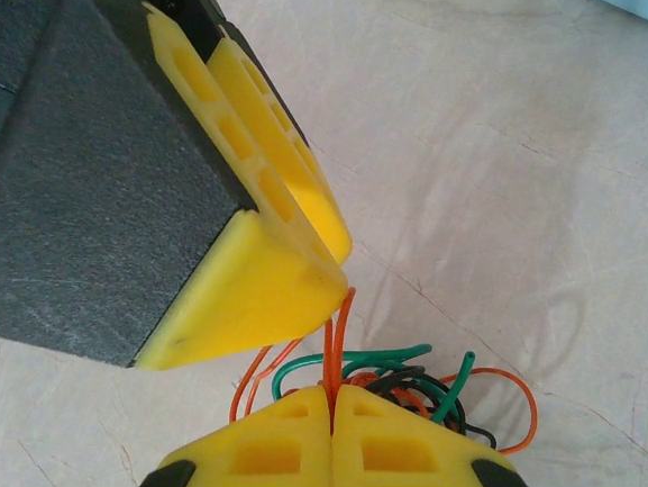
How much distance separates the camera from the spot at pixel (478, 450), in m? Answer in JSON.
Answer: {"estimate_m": 0.065}
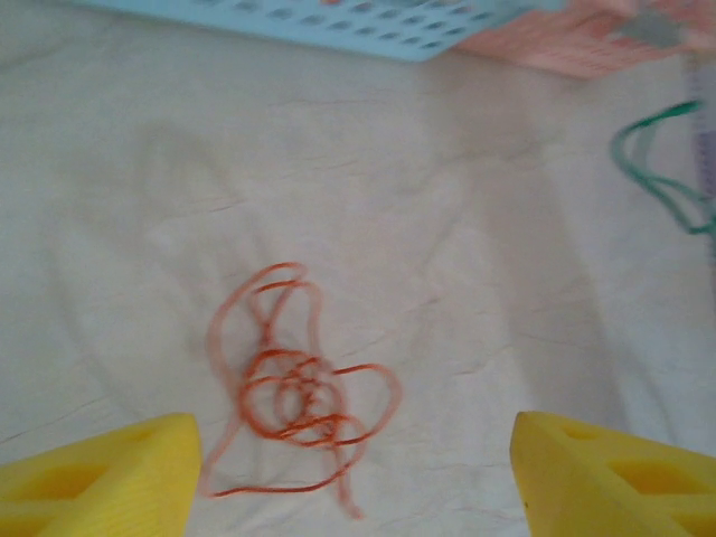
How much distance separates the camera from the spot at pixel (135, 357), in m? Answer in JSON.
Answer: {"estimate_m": 0.156}
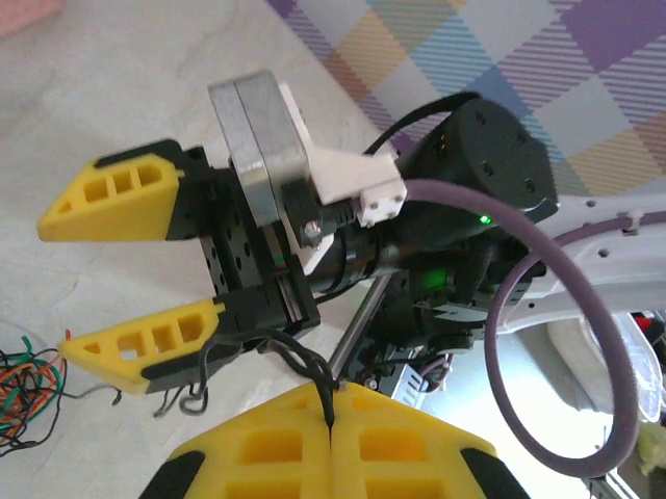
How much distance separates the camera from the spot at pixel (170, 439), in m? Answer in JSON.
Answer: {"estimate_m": 0.340}
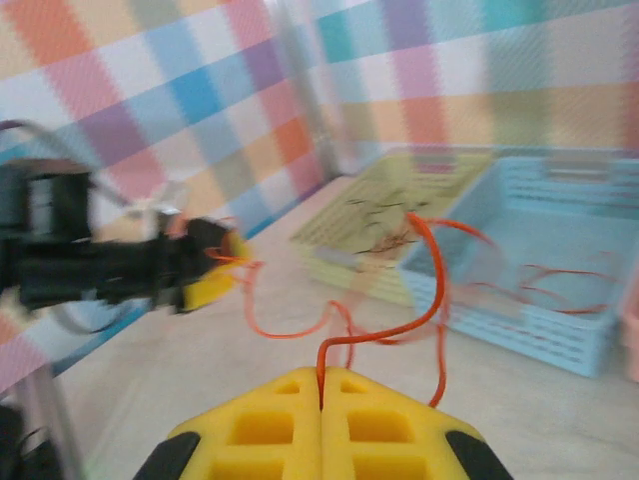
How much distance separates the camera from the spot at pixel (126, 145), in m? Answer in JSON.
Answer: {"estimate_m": 0.701}
